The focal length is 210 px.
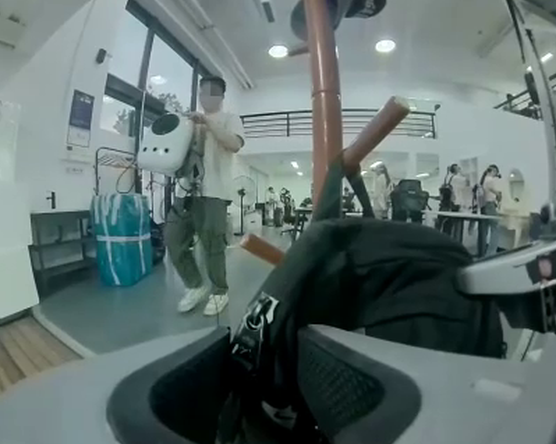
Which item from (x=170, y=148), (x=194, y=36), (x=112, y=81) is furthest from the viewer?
(x=194, y=36)

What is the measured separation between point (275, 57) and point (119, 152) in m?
4.920

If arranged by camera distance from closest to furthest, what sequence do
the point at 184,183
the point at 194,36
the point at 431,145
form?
the point at 184,183 → the point at 194,36 → the point at 431,145

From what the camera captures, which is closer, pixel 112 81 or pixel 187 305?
pixel 187 305

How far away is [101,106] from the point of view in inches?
77.94

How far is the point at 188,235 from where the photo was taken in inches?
55.31

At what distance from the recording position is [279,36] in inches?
166.02

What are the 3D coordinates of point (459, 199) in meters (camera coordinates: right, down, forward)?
(3.767, -0.473, 3.683)

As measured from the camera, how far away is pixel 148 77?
3.035m

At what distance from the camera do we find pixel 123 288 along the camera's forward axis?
165.8 cm

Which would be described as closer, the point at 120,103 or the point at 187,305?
the point at 187,305

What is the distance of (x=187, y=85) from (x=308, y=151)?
11.855ft

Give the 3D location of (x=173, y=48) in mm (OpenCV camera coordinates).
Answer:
(-2221, -3862, 3545)

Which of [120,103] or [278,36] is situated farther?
[278,36]

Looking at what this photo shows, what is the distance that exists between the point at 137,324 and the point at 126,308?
11.66 inches

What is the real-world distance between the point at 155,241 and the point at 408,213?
10.933 feet

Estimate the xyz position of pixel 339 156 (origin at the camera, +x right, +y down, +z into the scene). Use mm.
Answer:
(60, -64, 198)

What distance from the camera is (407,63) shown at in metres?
4.506

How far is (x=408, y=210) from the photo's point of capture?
8.333ft

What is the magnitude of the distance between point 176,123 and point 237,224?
156.55 inches

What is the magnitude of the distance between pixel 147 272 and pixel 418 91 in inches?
293.14

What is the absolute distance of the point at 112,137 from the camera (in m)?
2.427

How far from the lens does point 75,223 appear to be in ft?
5.895
